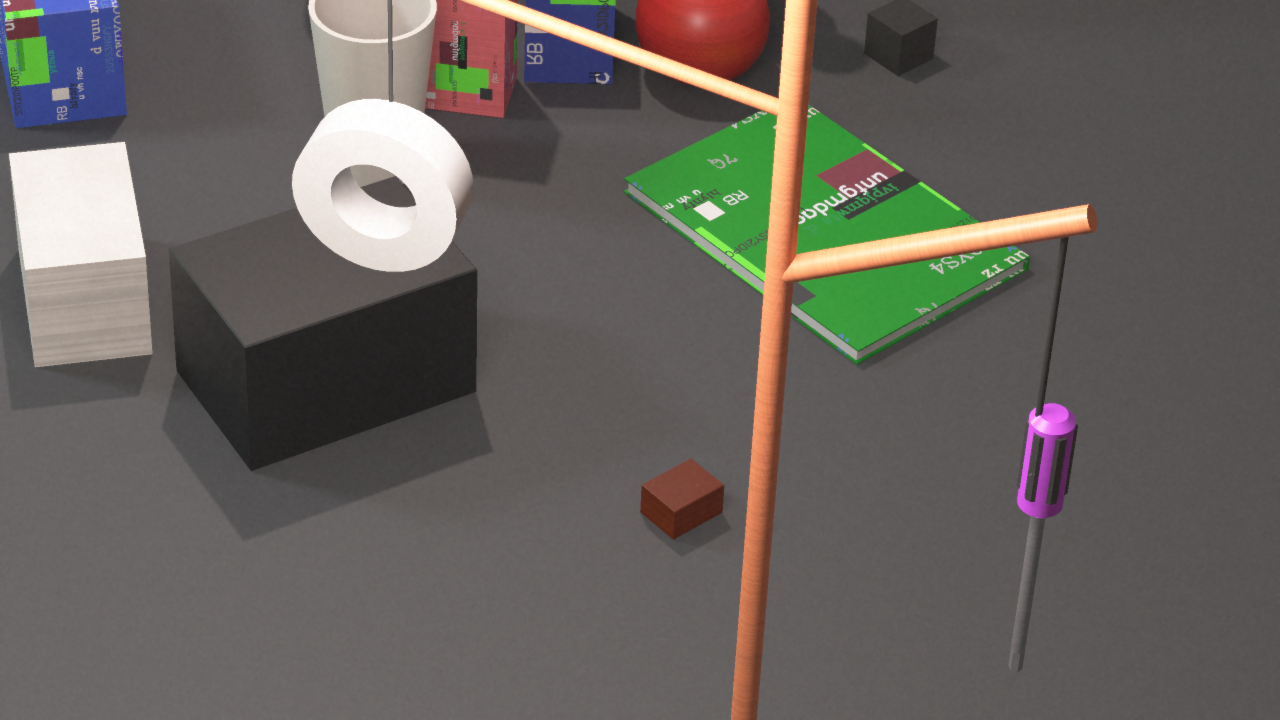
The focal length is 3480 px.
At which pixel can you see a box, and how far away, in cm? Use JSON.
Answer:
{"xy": [316, 334], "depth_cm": 164.8}

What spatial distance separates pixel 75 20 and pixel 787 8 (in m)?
0.795

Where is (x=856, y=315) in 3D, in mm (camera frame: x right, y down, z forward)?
(110, -23, 1772)

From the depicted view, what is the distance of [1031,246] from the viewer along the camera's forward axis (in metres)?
1.837

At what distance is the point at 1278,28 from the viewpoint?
200.0 cm

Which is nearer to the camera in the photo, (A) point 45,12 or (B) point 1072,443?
(B) point 1072,443

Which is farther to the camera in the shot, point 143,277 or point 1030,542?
point 143,277

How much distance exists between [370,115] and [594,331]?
573 millimetres

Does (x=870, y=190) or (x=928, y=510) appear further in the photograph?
(x=870, y=190)

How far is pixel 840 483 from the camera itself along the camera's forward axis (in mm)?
1689

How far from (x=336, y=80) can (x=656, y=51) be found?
196mm

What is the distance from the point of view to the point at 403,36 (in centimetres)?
178.4

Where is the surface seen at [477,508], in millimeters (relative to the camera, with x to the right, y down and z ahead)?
(-78, 71, 1666)

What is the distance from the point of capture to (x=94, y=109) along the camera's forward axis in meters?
1.887

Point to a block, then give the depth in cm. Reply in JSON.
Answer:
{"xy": [81, 254], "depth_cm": 170.3}

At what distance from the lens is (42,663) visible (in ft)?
5.173

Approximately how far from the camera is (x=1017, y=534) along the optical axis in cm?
166.6

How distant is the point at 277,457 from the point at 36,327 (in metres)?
0.142

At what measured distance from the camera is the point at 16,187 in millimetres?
1742
